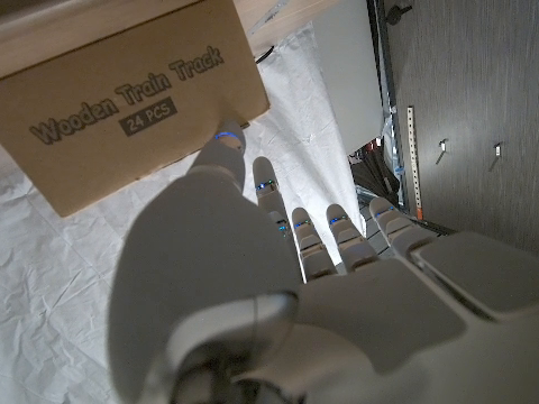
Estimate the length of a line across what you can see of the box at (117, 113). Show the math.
Real span ≈ 14.0 cm
Edges: (12, 155), (253, 60)
Apparent span = √((253 - 12)² + (155 - 60)²) = 259 px
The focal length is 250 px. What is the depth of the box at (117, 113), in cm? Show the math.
Distance from the camera = focal length × real span / apparent span = 250 × 14.0 / 259 = 13.5 cm
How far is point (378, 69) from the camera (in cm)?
165.6
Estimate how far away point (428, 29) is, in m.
1.34
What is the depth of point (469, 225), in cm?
168.6
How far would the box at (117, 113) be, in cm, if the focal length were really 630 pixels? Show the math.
Distance from the camera = focal length × real span / apparent span = 630 × 14.0 / 259 = 34.1 cm
